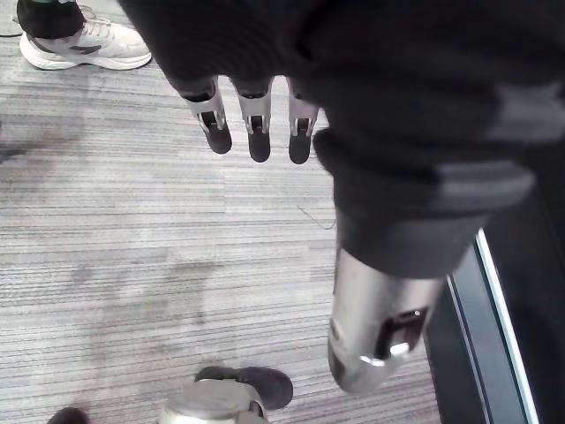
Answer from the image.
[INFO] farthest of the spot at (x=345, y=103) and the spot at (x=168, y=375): the spot at (x=168, y=375)
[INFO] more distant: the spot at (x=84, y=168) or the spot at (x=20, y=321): the spot at (x=84, y=168)
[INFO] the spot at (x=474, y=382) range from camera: 496 mm
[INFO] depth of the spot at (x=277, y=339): 562 mm
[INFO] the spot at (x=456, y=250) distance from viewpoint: 76 mm
